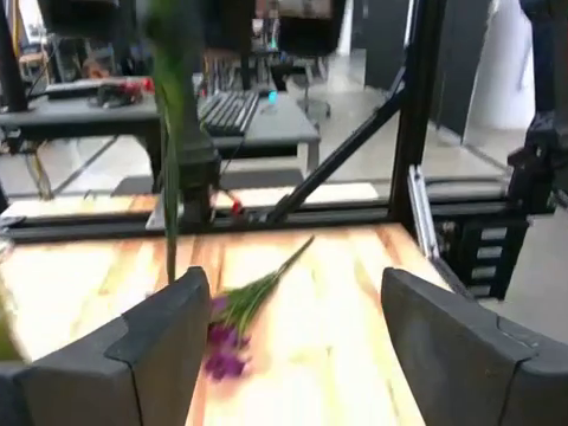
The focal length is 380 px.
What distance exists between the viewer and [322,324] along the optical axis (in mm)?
469

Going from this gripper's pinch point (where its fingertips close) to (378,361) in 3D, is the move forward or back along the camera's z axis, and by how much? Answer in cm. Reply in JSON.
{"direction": "forward", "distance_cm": 30.9}

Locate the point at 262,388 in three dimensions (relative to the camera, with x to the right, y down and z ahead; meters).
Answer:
(-0.023, 0.178, 0.385)

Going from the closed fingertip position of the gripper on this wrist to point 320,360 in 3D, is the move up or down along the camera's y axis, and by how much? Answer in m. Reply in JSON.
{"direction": "down", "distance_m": 0.141}

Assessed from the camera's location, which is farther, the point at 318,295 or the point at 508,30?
the point at 508,30

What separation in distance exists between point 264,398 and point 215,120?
0.80 m

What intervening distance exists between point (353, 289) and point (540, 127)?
447 millimetres

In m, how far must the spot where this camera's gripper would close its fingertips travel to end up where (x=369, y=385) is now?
0.33

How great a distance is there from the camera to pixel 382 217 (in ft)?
2.27

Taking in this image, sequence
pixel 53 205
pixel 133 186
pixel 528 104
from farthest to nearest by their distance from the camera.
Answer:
pixel 528 104 > pixel 133 186 > pixel 53 205

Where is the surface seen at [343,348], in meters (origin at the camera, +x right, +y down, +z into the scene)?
(0.067, 0.153, 0.436)

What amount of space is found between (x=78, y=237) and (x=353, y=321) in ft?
1.57

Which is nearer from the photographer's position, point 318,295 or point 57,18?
point 57,18

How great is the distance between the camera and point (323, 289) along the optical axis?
531 mm

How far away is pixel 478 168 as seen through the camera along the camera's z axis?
10.384 ft

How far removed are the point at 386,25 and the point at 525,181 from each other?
15.914ft

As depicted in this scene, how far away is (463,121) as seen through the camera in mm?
3793

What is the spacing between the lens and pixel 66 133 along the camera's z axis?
0.89 metres

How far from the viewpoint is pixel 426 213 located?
0.62 m

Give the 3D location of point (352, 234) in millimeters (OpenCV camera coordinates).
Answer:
(115, 38, 660)

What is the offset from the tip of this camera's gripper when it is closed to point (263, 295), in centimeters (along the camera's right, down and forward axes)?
(-3.2, 8.8, 39.4)

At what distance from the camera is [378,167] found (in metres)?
3.13

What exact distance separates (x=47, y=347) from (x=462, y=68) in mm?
4117

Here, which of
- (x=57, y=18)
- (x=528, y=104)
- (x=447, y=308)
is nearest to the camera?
(x=447, y=308)

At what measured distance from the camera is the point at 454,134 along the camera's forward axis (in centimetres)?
391.7

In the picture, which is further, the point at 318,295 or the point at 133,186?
the point at 133,186

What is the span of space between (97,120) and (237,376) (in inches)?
28.79
